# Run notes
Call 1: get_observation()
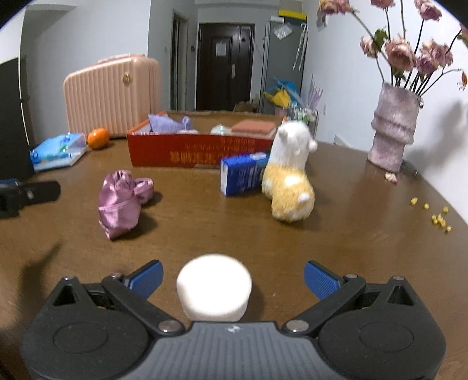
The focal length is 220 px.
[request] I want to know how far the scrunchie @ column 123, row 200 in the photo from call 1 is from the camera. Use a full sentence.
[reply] The scrunchie @ column 123, row 200 in the photo from call 1 lies at roughly 23.4 cm from the camera.
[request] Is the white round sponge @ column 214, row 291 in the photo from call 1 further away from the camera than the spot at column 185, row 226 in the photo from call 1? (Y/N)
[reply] N
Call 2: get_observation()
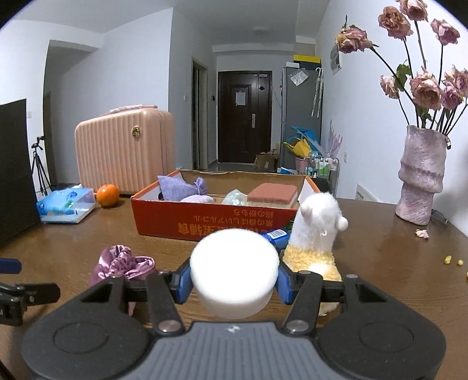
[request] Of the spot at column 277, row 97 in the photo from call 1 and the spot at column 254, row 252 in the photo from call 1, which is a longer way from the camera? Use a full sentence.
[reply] Between the spot at column 277, row 97 in the photo from call 1 and the spot at column 254, row 252 in the photo from call 1, the more distant from the lens is the spot at column 277, row 97 in the photo from call 1.
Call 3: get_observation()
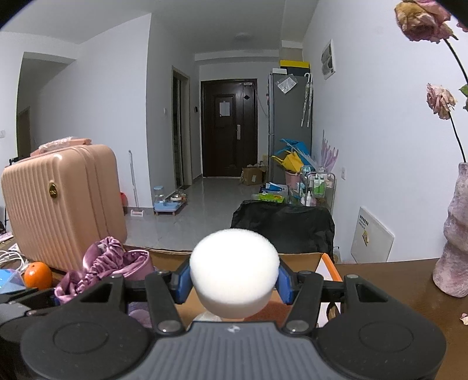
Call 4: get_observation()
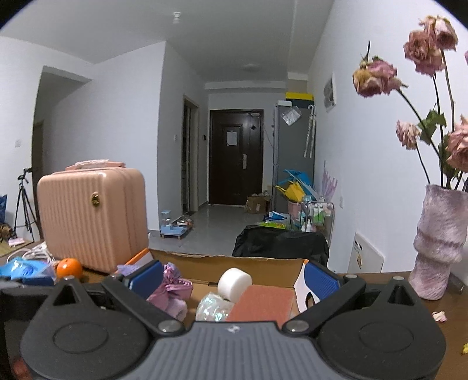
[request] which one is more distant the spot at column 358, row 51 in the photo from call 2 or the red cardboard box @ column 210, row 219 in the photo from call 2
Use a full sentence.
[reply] Of the spot at column 358, row 51 in the photo from call 2 and the red cardboard box @ column 210, row 219 in the photo from call 2, the camera is farther from the spot at column 358, row 51 in the photo from call 2.
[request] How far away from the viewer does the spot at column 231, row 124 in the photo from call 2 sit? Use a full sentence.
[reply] The camera is separated from the spot at column 231, row 124 in the photo from call 2 by 457.0 cm.
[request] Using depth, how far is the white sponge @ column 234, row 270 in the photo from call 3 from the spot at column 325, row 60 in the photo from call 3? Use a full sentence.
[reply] Going straight from the white sponge @ column 234, row 270 in the photo from call 3 to the spot at column 325, row 60 in the photo from call 3 covers 220.3 cm.
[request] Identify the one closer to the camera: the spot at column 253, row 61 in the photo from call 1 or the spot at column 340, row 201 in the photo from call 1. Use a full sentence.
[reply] Measured from the camera, the closer of the spot at column 253, row 61 in the photo from call 1 and the spot at column 340, row 201 in the photo from call 1 is the spot at column 340, row 201 in the photo from call 1.
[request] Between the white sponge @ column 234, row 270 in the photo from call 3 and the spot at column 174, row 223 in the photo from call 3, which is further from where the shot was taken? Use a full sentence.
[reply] Of the pair the spot at column 174, row 223 in the photo from call 3 and the white sponge @ column 234, row 270 in the photo from call 3, the one farther out is the spot at column 174, row 223 in the photo from call 3.
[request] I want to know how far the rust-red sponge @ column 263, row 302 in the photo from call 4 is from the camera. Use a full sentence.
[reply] The estimated depth of the rust-red sponge @ column 263, row 302 in the photo from call 4 from the camera is 26.3 cm.
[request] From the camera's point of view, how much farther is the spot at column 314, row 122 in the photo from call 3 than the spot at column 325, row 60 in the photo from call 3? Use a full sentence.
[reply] Depth-wise, the spot at column 314, row 122 in the photo from call 3 exceeds the spot at column 325, row 60 in the photo from call 3 by 82.8 cm.
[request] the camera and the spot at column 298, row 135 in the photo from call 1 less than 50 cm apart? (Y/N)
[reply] Y
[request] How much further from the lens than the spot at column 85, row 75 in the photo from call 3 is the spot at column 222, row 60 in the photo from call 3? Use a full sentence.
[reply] Along the optical axis, the spot at column 222, row 60 in the photo from call 3 is offset behind the spot at column 85, row 75 in the photo from call 3 by 159.9 cm.
